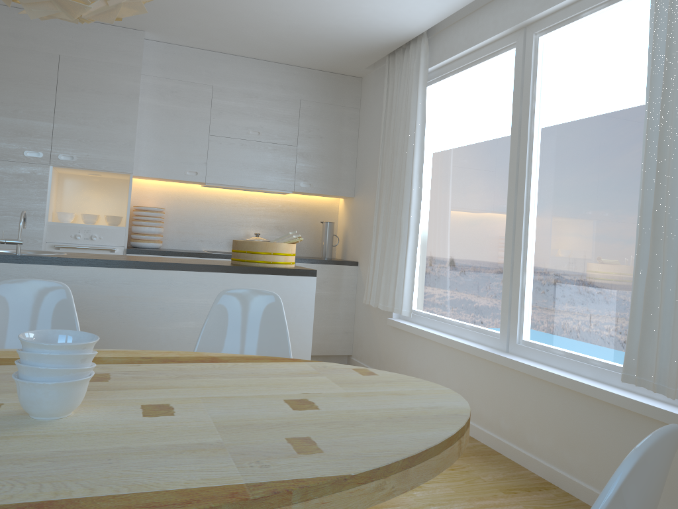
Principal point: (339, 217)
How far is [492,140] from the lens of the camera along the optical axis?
12.3 feet

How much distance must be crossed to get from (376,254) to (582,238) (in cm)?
202

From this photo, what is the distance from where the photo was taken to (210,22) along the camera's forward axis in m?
4.44

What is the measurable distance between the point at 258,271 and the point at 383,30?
2.18 meters

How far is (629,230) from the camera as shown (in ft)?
8.87

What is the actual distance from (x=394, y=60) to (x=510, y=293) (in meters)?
2.36

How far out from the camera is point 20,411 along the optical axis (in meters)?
1.20

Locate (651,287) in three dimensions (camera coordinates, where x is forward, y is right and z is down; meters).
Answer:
(2.34, 1.25, 0.28)

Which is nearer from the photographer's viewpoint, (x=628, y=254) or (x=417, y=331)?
(x=628, y=254)

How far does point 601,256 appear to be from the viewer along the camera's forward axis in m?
2.84

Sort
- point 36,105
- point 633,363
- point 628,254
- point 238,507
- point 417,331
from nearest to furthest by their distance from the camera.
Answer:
1. point 238,507
2. point 633,363
3. point 628,254
4. point 417,331
5. point 36,105

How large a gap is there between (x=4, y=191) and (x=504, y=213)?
141 inches

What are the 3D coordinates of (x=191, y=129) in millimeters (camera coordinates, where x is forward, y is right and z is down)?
(5039, -1267, -755)

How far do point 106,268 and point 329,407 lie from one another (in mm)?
1925

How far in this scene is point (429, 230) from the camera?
4400mm

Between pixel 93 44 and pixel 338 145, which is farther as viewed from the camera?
pixel 338 145

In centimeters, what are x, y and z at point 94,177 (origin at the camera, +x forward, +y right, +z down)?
(511, -213, -34)

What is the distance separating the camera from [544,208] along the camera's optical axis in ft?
10.6

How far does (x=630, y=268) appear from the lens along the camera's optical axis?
106 inches

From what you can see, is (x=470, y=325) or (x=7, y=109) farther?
(x=7, y=109)

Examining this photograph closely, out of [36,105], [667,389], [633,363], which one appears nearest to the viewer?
[667,389]

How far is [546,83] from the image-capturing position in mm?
3311

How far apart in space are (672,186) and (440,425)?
5.20ft
